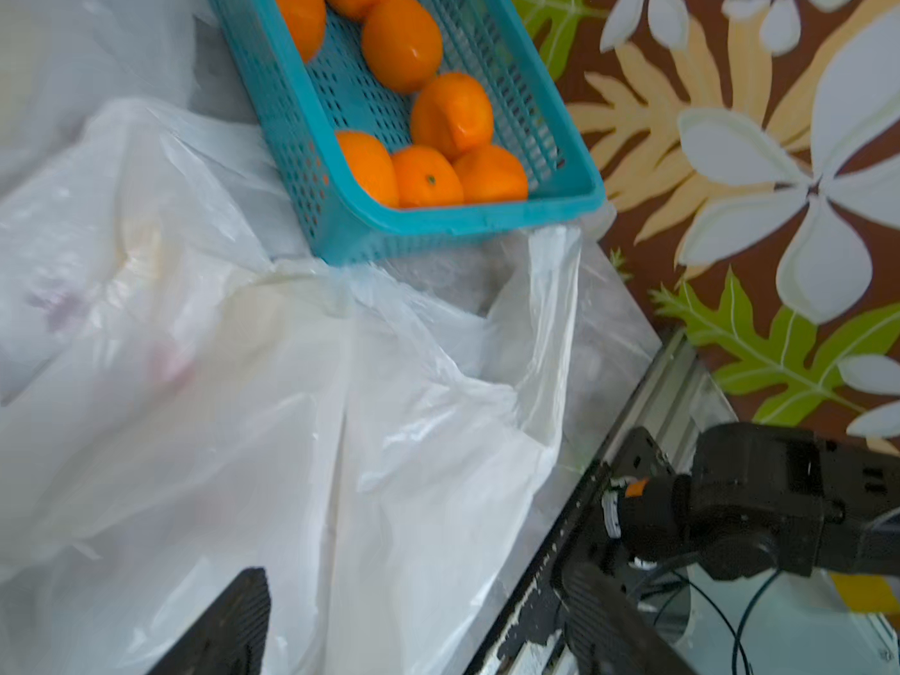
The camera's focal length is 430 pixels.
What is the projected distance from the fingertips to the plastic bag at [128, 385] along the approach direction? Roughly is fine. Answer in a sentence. It's 0.12 metres.
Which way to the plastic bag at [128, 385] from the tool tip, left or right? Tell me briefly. Left.
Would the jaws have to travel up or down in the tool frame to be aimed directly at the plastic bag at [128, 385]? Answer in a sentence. Go down.
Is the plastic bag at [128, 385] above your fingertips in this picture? Yes.
